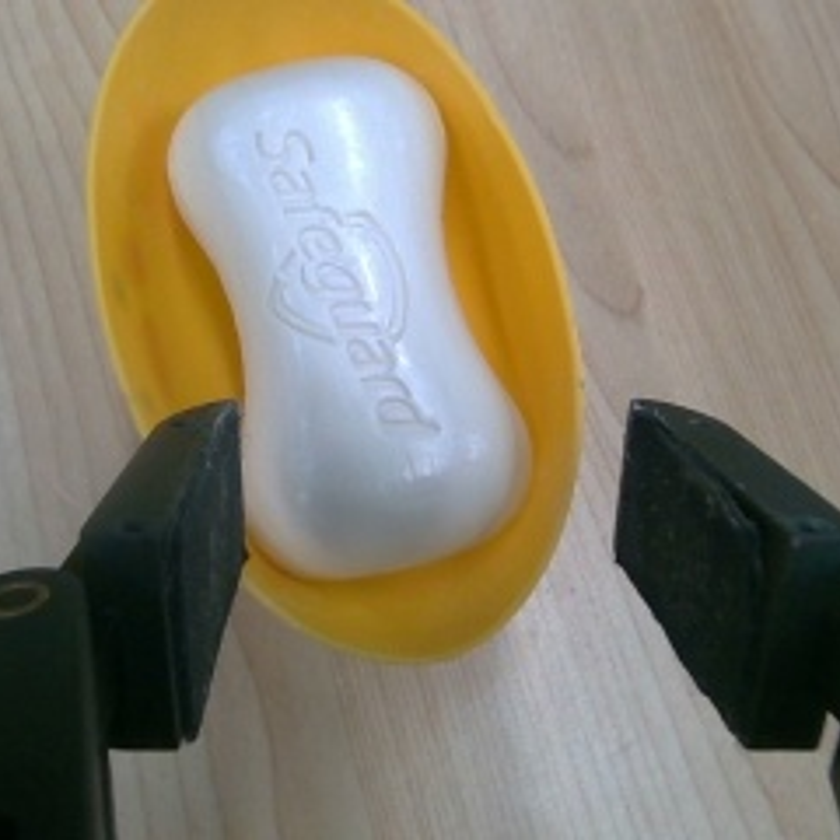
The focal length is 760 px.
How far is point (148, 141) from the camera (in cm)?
14.3
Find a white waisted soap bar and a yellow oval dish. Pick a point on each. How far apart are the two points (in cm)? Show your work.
White waisted soap bar: pixel (386, 442), depth ≈ 12.4 cm
Yellow oval dish: pixel (414, 614), depth ≈ 12.7 cm
Gap in the image plane ≈ 2.9 cm
Depth gap = 12.7 - 12.4 = 0.3 cm
Distance = sqrt(gap in the image plane^2 + depth gap^2) = sqrt(2.9^2 + 0.3^2) = 2.9 cm
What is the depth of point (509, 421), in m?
0.129
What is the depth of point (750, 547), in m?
0.073
